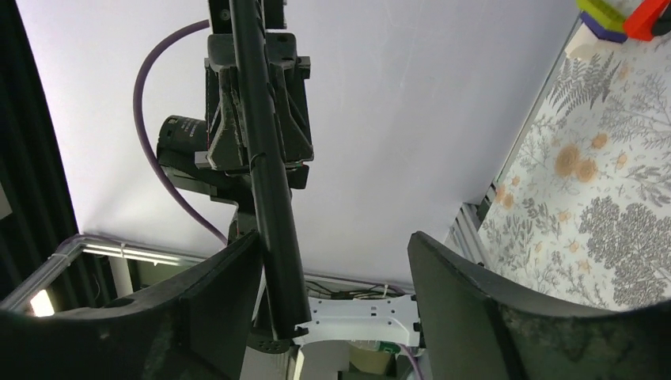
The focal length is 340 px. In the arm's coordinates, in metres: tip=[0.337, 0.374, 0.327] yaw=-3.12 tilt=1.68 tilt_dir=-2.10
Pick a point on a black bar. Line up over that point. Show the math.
Black bar: pixel (287, 294)
Going straight down, the gripper lands: right of the picture
Offset right in the picture ≈ -0.008 m
Offset up in the picture ≈ -0.037 m
Picture right, in the arm's axes = (cos(yaw), sin(yaw)) = (cos(-3.12), sin(-3.12)) = (-1.000, -0.022)
Picture up, in the arm's axes = (-sin(yaw), cos(yaw)) = (0.022, -1.000)
Move = offset right × picture right + offset up × picture up = -0.008 × (-1.000, -0.022) + (-0.037) × (0.022, -1.000) = (0.007, 0.037) m
Goal = tip + move = (0.337, 0.374) + (0.007, 0.037) = (0.344, 0.411) m
Distance to move = √(0.007² + 0.037²) = 0.038 m
Lined up before the move (within 0.02 m)? 0.038 ≥ 0.02, so no
